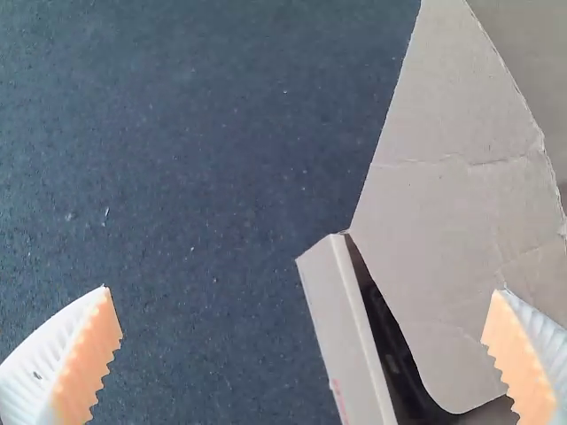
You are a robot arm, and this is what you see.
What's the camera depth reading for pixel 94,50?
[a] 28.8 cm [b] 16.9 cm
[a] 28.8 cm
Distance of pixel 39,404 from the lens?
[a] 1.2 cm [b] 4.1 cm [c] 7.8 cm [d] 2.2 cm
[c] 7.8 cm
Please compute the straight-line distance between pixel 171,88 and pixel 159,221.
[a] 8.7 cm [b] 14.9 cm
[a] 8.7 cm
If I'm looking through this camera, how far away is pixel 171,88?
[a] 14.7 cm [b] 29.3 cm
[b] 29.3 cm
